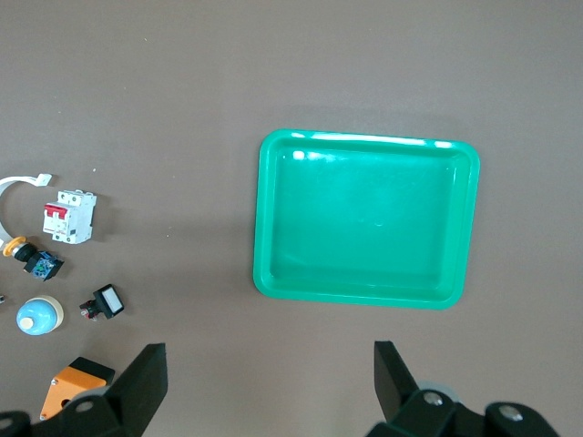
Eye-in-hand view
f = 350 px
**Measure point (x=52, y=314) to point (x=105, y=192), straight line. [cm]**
About 22.1 cm

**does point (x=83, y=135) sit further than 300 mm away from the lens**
Yes

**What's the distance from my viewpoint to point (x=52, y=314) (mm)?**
About 577 mm

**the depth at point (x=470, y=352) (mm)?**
About 593 mm

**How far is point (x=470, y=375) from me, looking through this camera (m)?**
About 0.598 m

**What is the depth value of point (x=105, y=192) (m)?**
About 0.573 m

